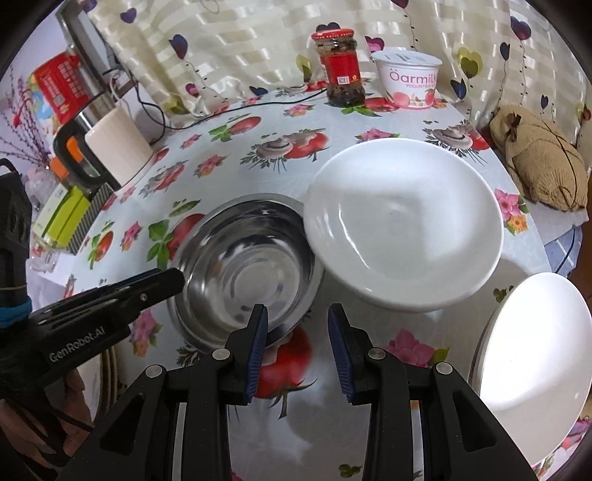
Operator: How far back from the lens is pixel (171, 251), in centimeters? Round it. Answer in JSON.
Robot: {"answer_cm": 24}
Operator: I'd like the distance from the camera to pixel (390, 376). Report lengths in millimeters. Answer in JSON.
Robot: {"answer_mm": 64}
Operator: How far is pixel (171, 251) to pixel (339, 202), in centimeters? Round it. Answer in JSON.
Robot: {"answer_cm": 21}
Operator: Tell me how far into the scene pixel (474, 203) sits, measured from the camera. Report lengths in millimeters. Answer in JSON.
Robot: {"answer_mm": 102}
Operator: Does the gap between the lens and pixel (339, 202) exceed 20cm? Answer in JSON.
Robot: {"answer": false}
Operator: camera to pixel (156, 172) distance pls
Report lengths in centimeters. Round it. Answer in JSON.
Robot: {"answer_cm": 38}
